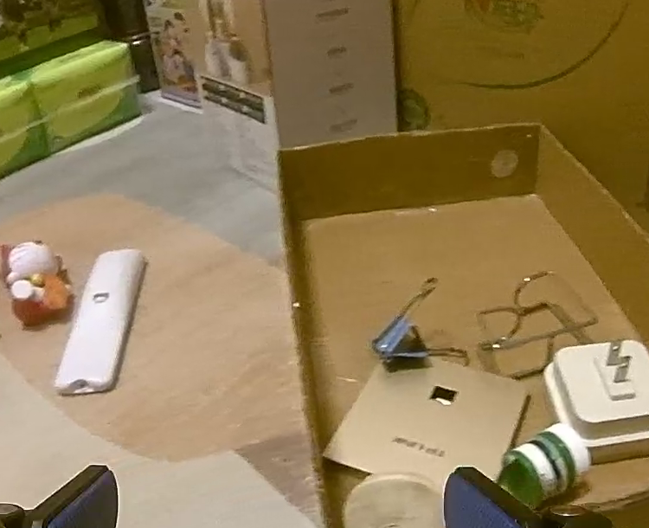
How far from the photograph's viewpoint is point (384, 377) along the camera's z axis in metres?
0.350

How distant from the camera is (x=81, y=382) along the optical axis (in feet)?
1.201

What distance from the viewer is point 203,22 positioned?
0.529 metres

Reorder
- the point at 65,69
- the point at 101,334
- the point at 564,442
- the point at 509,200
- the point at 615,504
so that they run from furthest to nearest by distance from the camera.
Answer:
the point at 65,69, the point at 509,200, the point at 101,334, the point at 564,442, the point at 615,504

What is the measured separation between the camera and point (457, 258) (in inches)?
17.84

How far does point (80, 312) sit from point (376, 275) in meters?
0.205

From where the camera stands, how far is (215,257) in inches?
18.91

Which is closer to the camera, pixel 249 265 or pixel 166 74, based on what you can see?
pixel 249 265

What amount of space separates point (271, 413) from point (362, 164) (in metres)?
0.216

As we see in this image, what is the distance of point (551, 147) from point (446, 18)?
0.451ft

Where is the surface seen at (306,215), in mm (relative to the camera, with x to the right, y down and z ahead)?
(-13, -37, 502)

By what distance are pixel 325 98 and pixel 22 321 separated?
0.298m

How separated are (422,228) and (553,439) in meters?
0.237

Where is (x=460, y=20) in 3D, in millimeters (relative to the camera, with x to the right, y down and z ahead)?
(112, -198, 493)

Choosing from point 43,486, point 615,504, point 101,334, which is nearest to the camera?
point 615,504

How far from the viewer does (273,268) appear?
46.2 centimetres

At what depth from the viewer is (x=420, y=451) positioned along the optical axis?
30.6 centimetres

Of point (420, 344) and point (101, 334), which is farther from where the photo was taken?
point (101, 334)

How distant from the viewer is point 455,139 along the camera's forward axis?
1.591 ft

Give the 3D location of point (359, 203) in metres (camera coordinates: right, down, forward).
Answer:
(0.027, -0.047, 0.504)

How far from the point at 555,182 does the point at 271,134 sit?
228 millimetres

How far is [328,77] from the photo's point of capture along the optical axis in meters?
0.521

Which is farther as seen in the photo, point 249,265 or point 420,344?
point 249,265
